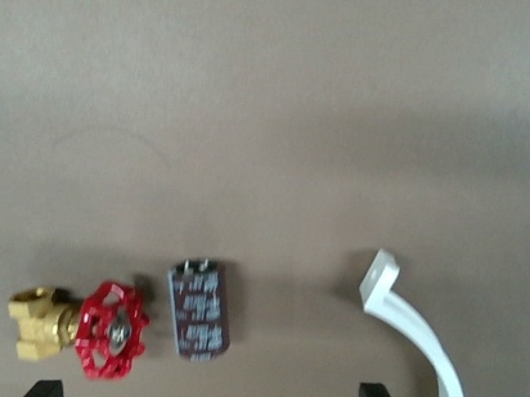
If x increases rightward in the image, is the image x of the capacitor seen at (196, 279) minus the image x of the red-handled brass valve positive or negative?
positive
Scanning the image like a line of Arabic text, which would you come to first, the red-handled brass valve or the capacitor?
the capacitor
